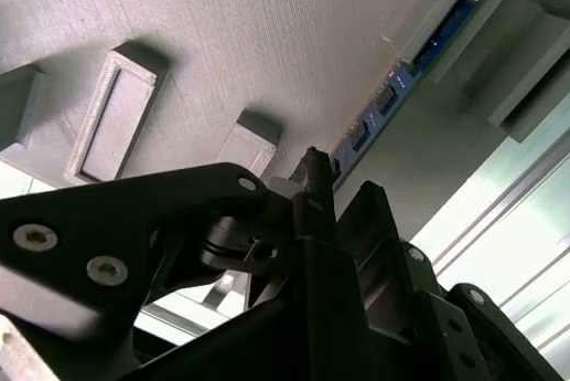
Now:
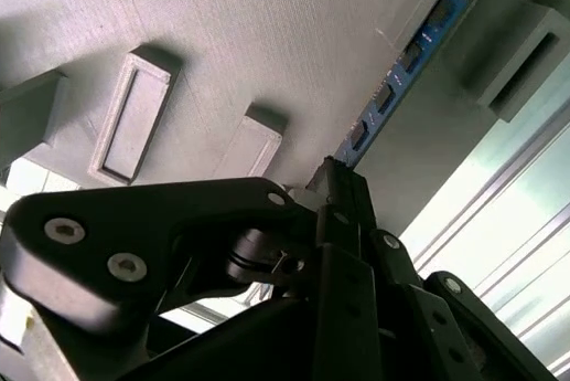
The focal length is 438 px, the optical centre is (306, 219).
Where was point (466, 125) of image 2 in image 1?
[473, 142]
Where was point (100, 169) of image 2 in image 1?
[78, 174]
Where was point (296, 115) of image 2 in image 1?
[291, 124]
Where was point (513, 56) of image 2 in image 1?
[529, 72]
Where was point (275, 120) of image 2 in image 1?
[268, 130]
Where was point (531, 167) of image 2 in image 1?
[541, 187]
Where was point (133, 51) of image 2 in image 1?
[117, 48]
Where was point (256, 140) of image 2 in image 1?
[248, 150]
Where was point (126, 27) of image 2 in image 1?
[109, 21]
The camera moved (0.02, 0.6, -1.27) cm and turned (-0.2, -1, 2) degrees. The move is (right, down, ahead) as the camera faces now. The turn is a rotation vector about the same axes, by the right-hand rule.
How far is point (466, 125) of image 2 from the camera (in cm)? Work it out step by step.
Same point in image 1: (473, 142)
Lens distortion: small
Without the rotation = (473, 142) rotated by (0.2, 1, -2) degrees = (479, 134)
Parallax in x = 479 − 466 = 13 px
Pixels from centre = 479 − 306 = 173 px
Depth = (focal length × move right − pixels from centre × move ahead) ÷ parallax = (438 × 0.02 − 173 × (-1.27)) ÷ 13 = (8.76 − (-219.71)) ÷ 13 = 228.47 ÷ 13 = 17.6 cm
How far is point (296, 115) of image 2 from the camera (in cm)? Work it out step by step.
Same point in image 1: (291, 124)
Lens distortion: small
Without the rotation = (291, 124) rotated by (0.2, 1, -2) degrees = (295, 123)
Parallax in y = 123 − 115 = 8 px, too small to triangulate
Estimated depth ≈ 17.8 cm
